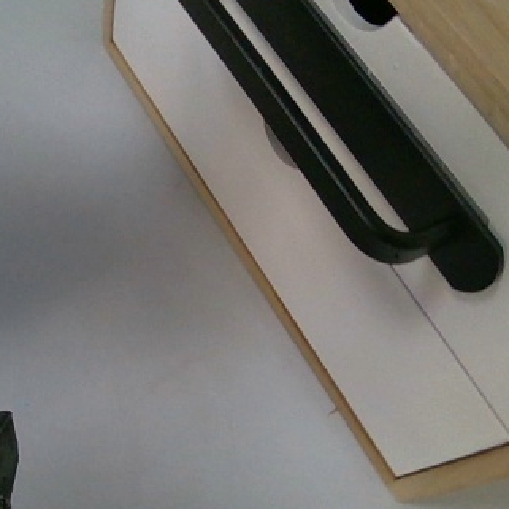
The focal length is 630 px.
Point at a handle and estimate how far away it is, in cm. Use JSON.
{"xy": [447, 232], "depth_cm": 21.0}
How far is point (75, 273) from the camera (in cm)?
35.9
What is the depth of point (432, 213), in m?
0.215
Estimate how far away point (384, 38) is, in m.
0.213
